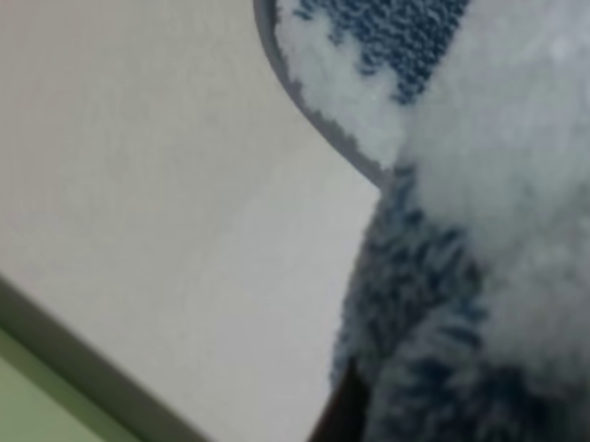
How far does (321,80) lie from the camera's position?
0.718 ft

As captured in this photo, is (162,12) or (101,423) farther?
(101,423)

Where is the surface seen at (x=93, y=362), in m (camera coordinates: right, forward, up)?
(-0.056, 0.281, -0.040)

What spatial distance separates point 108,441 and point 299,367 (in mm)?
67

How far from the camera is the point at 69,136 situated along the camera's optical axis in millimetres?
264

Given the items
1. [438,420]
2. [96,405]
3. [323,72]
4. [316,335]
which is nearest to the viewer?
[438,420]

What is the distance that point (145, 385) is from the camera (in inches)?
10.85

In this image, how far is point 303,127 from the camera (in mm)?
229

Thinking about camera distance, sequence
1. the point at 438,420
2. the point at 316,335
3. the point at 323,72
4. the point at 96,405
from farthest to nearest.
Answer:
the point at 96,405 > the point at 316,335 > the point at 323,72 > the point at 438,420

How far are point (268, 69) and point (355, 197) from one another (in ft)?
0.120

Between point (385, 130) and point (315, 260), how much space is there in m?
0.041

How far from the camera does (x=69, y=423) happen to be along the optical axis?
0.945 feet

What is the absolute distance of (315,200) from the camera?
23.3 centimetres

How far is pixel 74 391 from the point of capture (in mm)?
284

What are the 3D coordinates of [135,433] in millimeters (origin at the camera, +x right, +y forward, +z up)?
(-44, 277, -59)

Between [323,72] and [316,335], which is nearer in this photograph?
[323,72]

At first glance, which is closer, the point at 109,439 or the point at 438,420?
the point at 438,420

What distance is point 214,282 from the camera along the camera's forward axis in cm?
25.5

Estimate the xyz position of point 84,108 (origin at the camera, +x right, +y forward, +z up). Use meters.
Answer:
(-0.054, 0.259, 0.029)

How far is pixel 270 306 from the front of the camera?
9.78 inches

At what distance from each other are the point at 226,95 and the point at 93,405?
10.2 centimetres

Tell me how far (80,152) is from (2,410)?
88 mm

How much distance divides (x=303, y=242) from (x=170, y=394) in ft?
0.213
